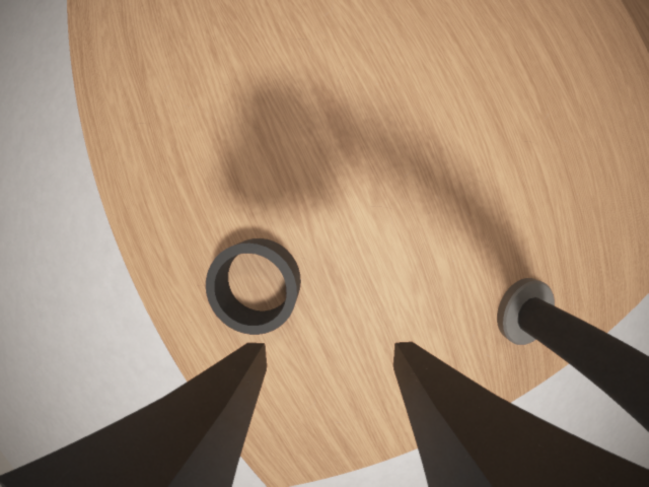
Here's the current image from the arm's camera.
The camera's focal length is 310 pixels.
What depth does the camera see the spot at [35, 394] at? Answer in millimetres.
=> 1314
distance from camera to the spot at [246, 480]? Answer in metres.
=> 1.326
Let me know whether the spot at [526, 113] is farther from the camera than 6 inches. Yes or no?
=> yes
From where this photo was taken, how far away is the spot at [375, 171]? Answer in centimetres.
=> 33.0
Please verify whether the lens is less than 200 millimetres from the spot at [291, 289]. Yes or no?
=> no
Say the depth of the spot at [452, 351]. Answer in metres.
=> 0.355
